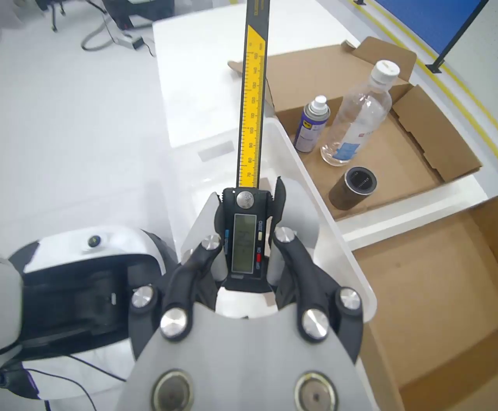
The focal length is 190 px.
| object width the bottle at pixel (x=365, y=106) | 65 mm |
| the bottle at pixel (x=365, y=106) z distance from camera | 247 mm |
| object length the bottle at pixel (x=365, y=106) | 178 mm |
